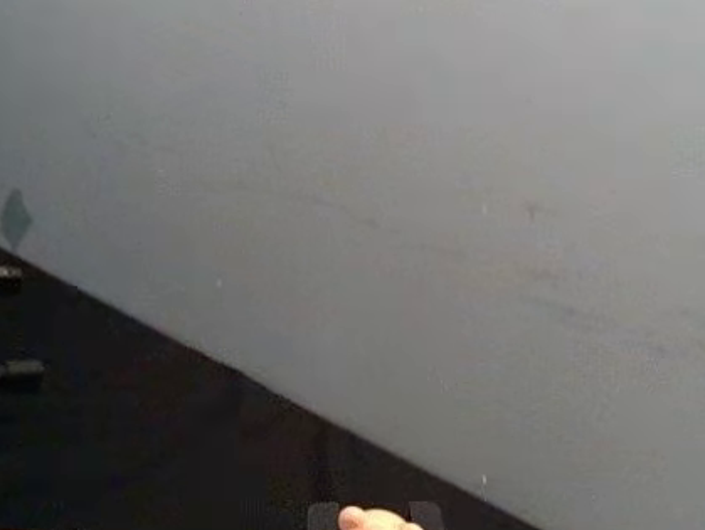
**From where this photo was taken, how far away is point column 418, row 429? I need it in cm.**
52.1

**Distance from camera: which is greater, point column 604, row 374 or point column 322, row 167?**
point column 322, row 167

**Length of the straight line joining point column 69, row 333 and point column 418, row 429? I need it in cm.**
35.2

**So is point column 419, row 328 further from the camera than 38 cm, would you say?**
yes

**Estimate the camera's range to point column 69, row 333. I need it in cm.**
63.4

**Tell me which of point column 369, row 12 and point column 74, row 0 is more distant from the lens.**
point column 74, row 0

